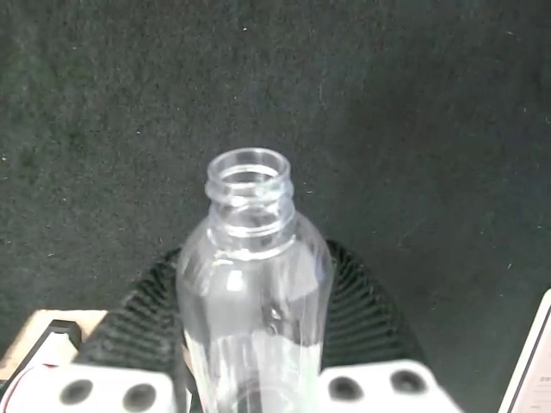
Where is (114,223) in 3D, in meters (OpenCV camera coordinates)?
(-0.084, 0.011, 0.213)

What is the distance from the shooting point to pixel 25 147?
197mm

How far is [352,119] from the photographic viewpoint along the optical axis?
19.8 cm

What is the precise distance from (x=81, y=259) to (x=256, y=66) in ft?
0.466

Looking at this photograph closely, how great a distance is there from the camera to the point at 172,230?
21.5 centimetres

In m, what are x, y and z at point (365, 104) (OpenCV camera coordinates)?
(0.047, -0.049, 0.195)

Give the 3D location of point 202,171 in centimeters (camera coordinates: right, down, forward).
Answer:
(-3.6, -1.6, 20.5)

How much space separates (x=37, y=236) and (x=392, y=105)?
0.656 ft

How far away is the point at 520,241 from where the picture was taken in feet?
0.735

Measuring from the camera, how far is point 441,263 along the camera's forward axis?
0.228 metres

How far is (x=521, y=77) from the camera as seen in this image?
0.632 ft

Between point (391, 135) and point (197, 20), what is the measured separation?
11.0cm

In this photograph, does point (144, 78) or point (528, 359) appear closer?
point (144, 78)

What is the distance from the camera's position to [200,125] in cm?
19.7

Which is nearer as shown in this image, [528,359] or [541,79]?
[541,79]

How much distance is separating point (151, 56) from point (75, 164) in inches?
2.69

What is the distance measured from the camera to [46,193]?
20.5 cm

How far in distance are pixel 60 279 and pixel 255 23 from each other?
17.4 centimetres

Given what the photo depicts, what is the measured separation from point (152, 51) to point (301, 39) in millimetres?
70

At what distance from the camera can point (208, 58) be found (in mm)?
186
